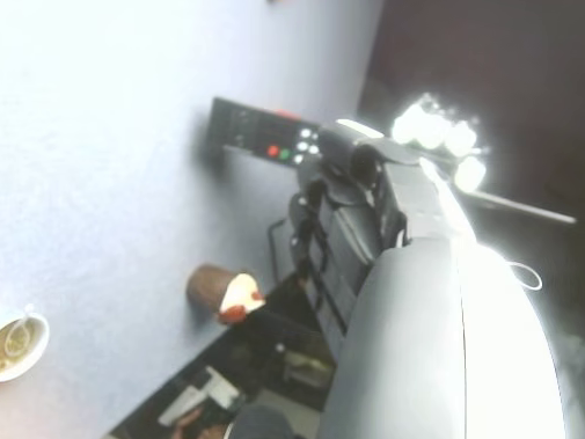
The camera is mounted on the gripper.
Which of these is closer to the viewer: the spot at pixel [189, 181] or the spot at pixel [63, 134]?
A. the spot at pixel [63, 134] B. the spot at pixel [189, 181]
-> A
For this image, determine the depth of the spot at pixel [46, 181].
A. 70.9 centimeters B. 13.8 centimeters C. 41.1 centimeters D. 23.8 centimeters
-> D
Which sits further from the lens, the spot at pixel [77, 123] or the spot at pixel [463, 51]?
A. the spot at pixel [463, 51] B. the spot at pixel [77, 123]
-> A
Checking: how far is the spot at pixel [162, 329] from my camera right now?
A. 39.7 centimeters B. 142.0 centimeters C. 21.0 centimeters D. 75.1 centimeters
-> A
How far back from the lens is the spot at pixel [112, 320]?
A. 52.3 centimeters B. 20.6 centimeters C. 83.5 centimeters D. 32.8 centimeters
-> D
